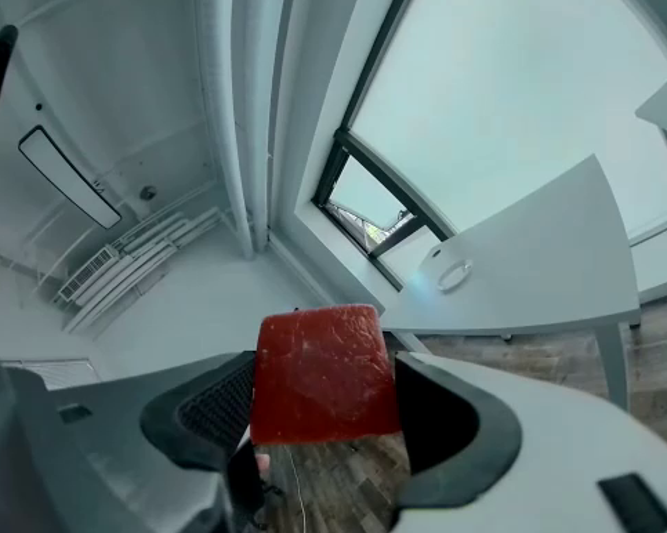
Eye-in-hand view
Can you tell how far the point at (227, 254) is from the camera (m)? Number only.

2.7

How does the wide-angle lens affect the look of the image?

It distorts the view, making straight edges such as the table's look curved.

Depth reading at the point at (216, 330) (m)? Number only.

2.4

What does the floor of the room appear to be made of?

Wood or wood-look planks

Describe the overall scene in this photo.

A gripper holds a reddish block in the foreground of a mostly white room, seen at a tilted angle. A white table stands near large, bright windows on the right, with a white ring-shaped object on it. Pipes and a long light fixture run along the ceiling on the left.

